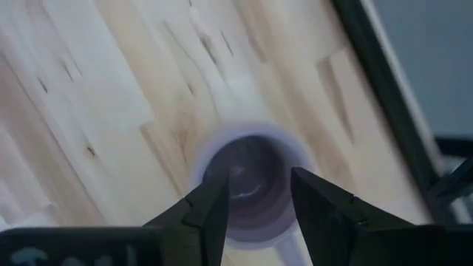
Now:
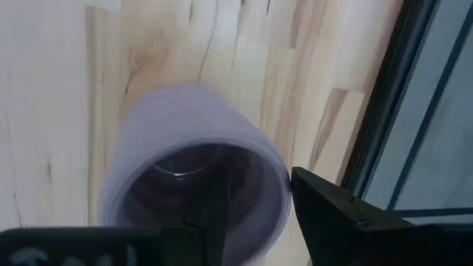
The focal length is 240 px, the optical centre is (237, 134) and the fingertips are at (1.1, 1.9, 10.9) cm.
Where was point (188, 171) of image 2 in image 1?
[247, 192]
